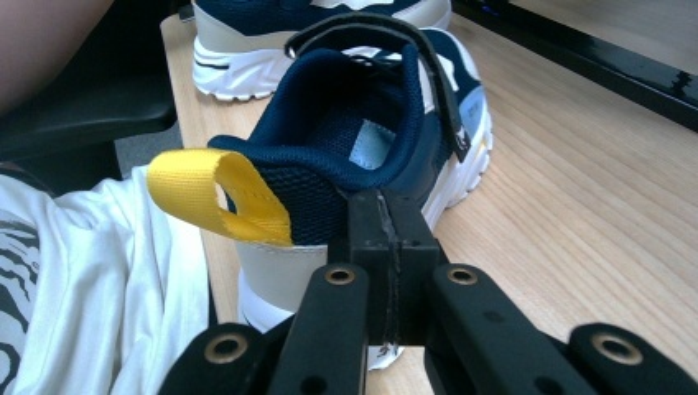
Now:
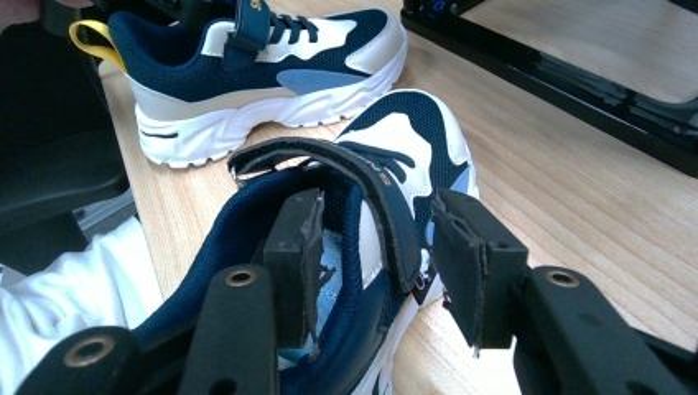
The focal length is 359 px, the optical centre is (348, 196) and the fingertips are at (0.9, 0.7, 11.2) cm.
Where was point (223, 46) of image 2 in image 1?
out of view
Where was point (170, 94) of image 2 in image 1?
[230, 25]
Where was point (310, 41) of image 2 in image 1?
out of view
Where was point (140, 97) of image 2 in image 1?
[202, 27]
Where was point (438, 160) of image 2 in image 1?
[459, 71]
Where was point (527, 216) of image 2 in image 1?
[547, 161]
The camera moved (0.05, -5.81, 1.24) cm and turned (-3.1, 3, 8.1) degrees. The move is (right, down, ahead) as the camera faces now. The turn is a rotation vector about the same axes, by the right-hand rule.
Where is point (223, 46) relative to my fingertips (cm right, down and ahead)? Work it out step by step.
Same point in image 1: out of view, so can't triangulate
Depth by eye ≈ 22.5 cm
Right of the camera = (x − centre x) × depth ÷ focal length = (223 − 348) × 22.5 ÷ 359 = -7.8 cm
Down from the camera = (y − centre y) × depth ÷ focal length = (46 − 196) × 22.5 ÷ 359 = -9.4 cm
From the fingertips = (right, down, depth) − fingertips = (-7.8, -9.4, 22.5) − (0.9, 0.7, 11.2) = (-8.7, -10.1, 11.3) cm
Between the fingers? no
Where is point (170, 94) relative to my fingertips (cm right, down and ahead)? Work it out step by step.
Same point in image 1: (230, 25)
Lens distortion: small
Corrected for the turn = (230, 25) rotated by (3.1, -3, -8.1) degrees = (180, 17)
Parallax in y = 17 − 94 = -77 px
Pixels from centre = 17 − 196 = -179 px
Depth = (focal length × move down − pixels from centre × move ahead) ÷ parallax = (359 × (-5.81) − (-179) × 1.24) ÷ (-77) = (-2085.79 − (-221.96)) ÷ (-77) = -1863.83 ÷ (-77) = 24.2 cm
Right of the camera = (x − centre x) × depth ÷ focal length = (170 − 348) × 24.2 ÷ 359 = -12.0 cm
Down from the camera = (y − centre y) × depth ÷ focal length = (94 − 196) × 24.2 ÷ 359 = -6.9 cm
From the fingertips = (right, down, depth) − fingertips = (-12.0, -6.9, 24.2) − (0.9, 0.7, 11.2) = (-12.9, -7.6, 13.0) cm
Between the fingers? no
